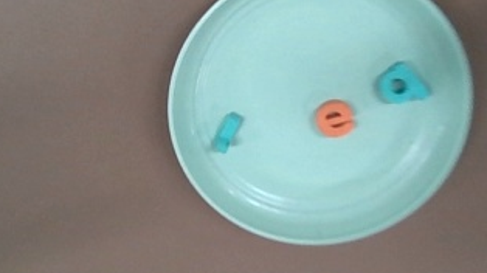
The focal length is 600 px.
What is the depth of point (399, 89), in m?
0.410
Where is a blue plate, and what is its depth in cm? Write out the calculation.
Pixel: (306, 36)
Opposite edges: (168, 103), (472, 103)
Apparent size = 472 - 168 = 304 px
Physical size ≈ 19.9 cm
Distance from the camera = focal length · physical size / apparent size = 600 · 19.9 / 304 = 39.3 cm
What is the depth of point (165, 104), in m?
0.418
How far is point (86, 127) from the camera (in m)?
0.425
